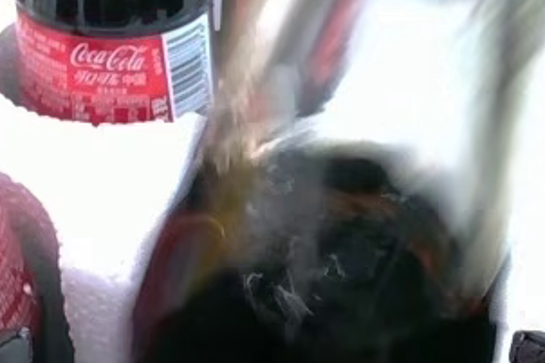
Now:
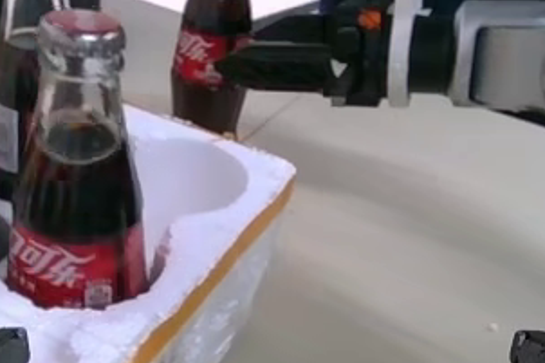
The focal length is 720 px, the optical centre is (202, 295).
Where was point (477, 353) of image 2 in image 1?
out of view
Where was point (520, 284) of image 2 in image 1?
out of view
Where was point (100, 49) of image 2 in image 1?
out of view
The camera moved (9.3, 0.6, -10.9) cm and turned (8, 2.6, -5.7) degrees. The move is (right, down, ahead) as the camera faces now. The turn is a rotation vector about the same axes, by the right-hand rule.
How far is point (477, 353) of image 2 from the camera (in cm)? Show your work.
Match in image 1: out of view, so can't triangulate
Depth by eye ≈ 41.4 cm
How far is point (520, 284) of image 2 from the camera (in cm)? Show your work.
Match in image 1: out of view, so can't triangulate
Depth by eye ≈ 47.6 cm
